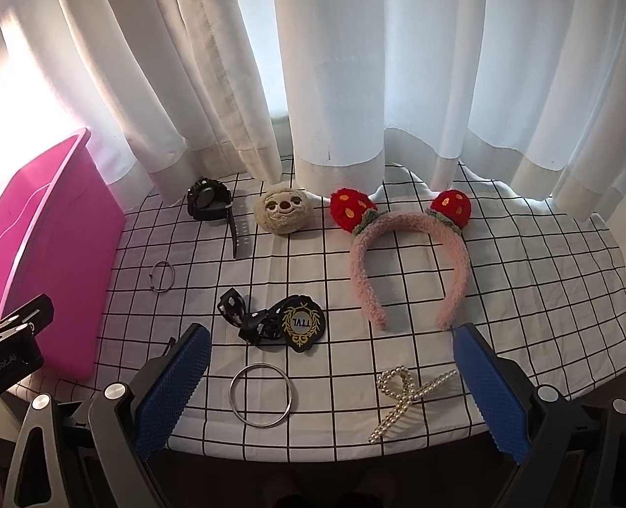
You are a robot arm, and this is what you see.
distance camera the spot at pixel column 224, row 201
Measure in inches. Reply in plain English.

Looks like 17.8 inches.

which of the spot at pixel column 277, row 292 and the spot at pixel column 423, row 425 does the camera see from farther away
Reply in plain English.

The spot at pixel column 277, row 292 is deeper.

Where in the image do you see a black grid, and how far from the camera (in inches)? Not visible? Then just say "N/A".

column 529, row 289, 12.6 inches

